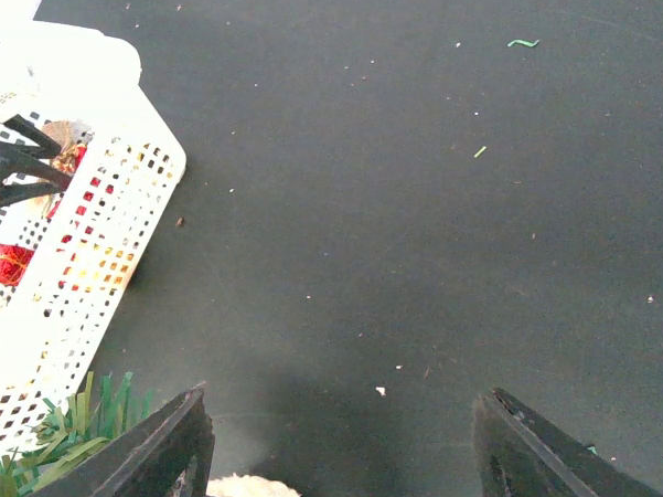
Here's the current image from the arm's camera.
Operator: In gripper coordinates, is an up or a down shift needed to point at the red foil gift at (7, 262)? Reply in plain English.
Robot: Move the gripper down.
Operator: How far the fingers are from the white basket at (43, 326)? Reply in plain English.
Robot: I estimate 26.9 cm.
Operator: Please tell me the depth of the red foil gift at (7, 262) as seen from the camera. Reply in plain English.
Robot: It's roughly 36.9 cm from the lens.
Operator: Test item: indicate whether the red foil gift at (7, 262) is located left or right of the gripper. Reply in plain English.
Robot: Left, I think.
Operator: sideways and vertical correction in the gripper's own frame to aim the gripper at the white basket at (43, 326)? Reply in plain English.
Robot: Move 19.5 cm to the left and 9.1 cm down.
